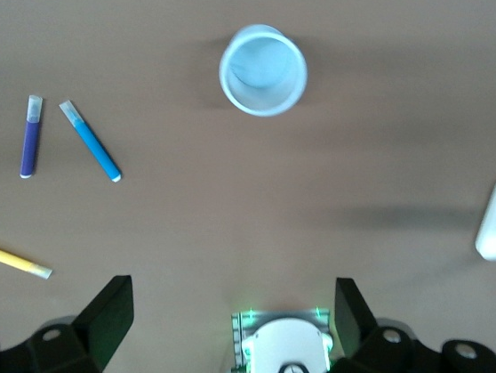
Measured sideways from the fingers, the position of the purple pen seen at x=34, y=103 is twenty-nine centimetres to the left.
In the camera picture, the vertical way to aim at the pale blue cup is up.
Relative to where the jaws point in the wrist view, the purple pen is ten centimetres up.
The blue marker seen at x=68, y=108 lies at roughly forty-seven centimetres from the camera.
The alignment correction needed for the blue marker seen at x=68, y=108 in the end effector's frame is twenty-five centimetres to the left and ten centimetres up.
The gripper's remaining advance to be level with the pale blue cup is thirty-one centimetres.
